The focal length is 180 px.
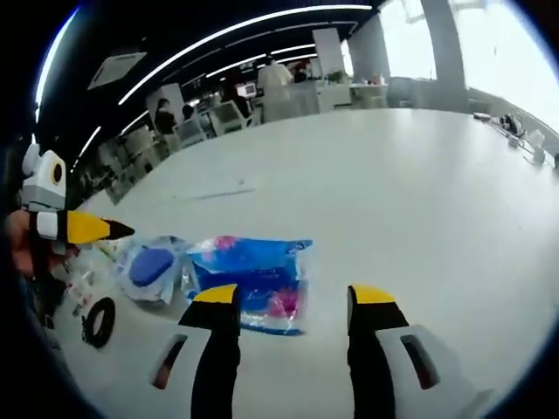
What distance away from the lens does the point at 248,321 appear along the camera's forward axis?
141mm

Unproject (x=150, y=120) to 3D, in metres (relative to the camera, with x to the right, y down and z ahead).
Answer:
(-3.970, -2.402, 3.753)

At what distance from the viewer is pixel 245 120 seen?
7.570 ft

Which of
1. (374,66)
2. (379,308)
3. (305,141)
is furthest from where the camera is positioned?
(374,66)

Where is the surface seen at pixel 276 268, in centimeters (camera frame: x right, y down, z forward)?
(-1.1, 5.4, 14.8)

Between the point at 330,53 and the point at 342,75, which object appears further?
the point at 330,53

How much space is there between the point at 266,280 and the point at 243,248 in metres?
0.067

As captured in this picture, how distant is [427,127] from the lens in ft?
1.472

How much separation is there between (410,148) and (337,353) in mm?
416

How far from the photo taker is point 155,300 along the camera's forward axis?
14.0cm

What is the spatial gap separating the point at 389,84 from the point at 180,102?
5218 mm

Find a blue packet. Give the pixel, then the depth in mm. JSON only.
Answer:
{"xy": [253, 279], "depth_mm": 158}

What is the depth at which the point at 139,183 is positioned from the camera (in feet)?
2.245

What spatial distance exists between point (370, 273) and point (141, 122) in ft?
19.822

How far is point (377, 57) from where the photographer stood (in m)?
3.031

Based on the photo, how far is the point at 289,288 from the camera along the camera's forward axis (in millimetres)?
154

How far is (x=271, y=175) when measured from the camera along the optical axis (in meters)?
0.368

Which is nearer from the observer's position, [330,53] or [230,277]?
[230,277]
